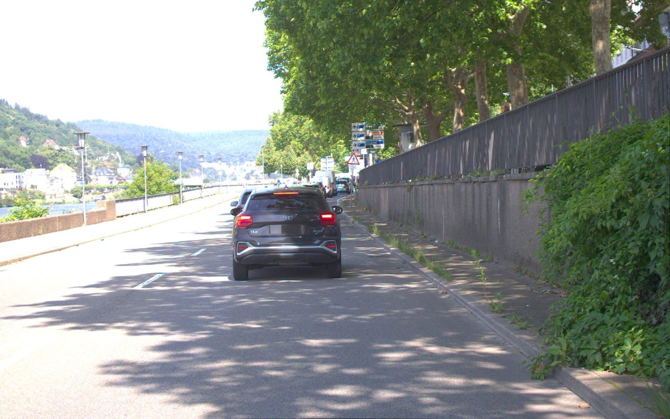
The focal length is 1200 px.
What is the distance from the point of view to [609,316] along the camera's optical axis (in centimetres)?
998

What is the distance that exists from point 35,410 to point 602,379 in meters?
3.98

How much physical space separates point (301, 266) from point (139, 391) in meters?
9.83

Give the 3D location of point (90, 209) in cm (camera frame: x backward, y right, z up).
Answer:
(-5815, -1178, -20)

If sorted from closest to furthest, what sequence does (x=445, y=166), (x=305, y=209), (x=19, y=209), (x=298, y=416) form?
(x=298, y=416)
(x=305, y=209)
(x=445, y=166)
(x=19, y=209)

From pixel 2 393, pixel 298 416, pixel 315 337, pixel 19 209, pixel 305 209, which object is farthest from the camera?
pixel 19 209

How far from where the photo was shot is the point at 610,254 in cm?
1038

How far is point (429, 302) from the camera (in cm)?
1534

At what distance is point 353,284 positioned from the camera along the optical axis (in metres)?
18.5

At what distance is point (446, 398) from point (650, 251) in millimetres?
1956

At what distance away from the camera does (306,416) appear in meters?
8.02

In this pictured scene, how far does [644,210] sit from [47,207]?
4205 centimetres

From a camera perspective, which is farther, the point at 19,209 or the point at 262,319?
the point at 19,209

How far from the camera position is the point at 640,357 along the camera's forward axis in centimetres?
839

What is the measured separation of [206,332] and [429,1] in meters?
19.8

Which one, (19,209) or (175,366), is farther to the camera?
(19,209)

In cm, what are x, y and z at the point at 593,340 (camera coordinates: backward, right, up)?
(-969, 211, -109)

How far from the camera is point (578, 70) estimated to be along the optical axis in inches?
2072

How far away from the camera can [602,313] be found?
9.98 metres

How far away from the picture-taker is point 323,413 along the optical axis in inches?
320

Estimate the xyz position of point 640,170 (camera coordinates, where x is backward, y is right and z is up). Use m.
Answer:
(-9.17, 2.36, 0.26)

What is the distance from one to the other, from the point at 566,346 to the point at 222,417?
3240 millimetres

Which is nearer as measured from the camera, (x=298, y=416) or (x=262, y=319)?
(x=298, y=416)
